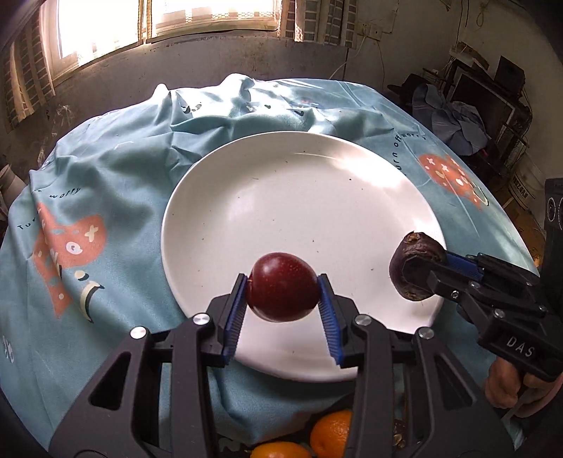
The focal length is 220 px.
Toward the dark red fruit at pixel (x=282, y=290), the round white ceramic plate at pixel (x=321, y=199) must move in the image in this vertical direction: down.
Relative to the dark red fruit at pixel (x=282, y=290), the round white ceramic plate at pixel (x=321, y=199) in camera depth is farther.
